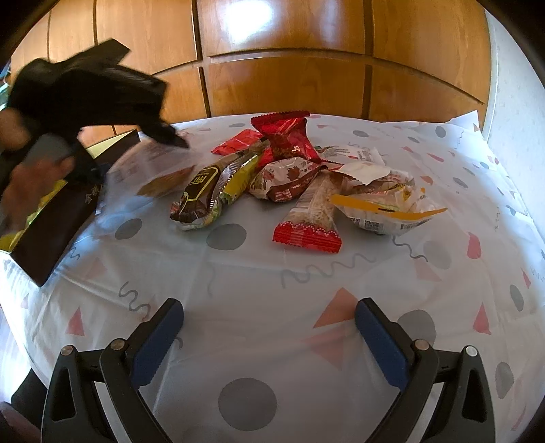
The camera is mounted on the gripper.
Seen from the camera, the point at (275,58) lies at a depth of 33.5 centimetres.
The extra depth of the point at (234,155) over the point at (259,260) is 4.3 centimetres.
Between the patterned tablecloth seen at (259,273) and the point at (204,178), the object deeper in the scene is the point at (204,178).
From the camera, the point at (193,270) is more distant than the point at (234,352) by 3.8 centimetres.
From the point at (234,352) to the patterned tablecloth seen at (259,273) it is 5.1 centimetres.
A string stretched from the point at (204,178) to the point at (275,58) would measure 39.8 centimetres.
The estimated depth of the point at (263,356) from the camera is 9.0 centimetres.
